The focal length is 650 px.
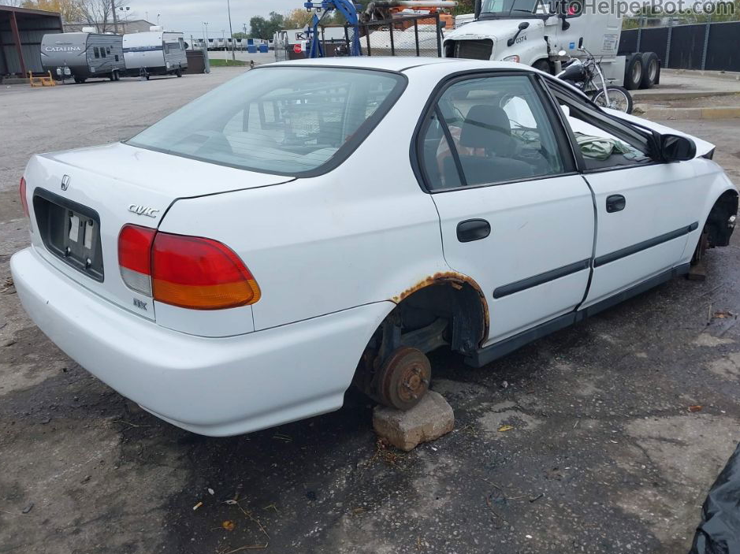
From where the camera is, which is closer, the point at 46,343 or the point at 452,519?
the point at 452,519

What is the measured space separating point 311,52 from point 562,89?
1615 cm

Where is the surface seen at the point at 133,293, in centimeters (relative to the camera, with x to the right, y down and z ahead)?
(-83, 6, 226)

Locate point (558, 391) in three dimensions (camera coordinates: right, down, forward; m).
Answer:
(0.93, 0.56, 3.23)

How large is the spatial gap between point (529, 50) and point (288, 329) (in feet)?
40.7

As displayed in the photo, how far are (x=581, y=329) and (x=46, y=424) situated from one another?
2.94 m

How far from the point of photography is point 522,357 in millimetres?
3577

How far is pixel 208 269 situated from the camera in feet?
6.79

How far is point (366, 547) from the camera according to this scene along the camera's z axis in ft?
7.37

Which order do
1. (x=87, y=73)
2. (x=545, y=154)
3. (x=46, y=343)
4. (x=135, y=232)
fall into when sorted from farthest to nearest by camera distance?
(x=87, y=73)
(x=46, y=343)
(x=545, y=154)
(x=135, y=232)

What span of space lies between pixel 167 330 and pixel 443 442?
1296mm

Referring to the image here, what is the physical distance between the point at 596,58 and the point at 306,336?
15128 mm

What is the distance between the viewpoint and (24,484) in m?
2.59

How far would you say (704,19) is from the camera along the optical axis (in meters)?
25.4

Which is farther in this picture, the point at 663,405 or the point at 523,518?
the point at 663,405

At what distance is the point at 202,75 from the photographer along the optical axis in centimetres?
4294

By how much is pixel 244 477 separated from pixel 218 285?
3.07 ft

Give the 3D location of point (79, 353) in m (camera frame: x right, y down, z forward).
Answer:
(-1.12, 0.29, 2.48)

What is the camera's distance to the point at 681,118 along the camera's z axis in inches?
488

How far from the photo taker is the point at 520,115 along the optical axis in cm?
325

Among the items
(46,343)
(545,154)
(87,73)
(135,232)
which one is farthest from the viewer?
(87,73)

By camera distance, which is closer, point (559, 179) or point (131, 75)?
point (559, 179)

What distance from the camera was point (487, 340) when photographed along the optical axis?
2.98 m
